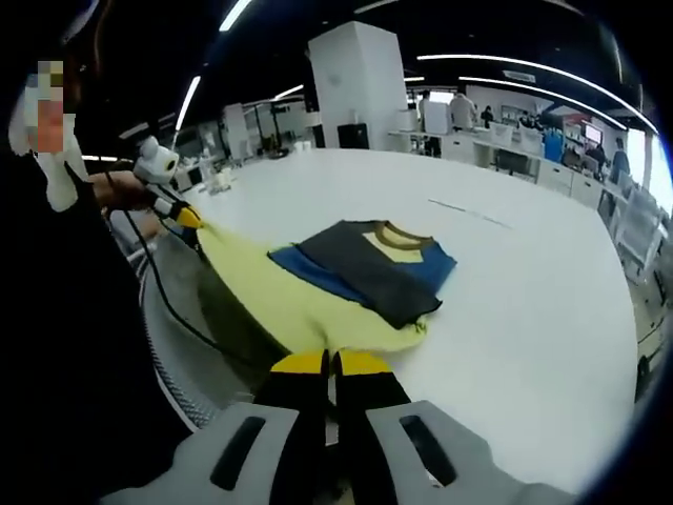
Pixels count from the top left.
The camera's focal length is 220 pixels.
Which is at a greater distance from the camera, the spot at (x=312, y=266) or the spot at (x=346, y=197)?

the spot at (x=346, y=197)

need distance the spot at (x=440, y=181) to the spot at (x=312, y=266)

25.4 inches

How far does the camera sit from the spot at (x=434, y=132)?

83.2 inches

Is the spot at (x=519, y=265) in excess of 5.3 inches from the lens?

yep

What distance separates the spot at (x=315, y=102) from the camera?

122.8 inches

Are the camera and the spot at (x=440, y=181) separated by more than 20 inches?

yep

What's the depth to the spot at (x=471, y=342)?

9.7 inches

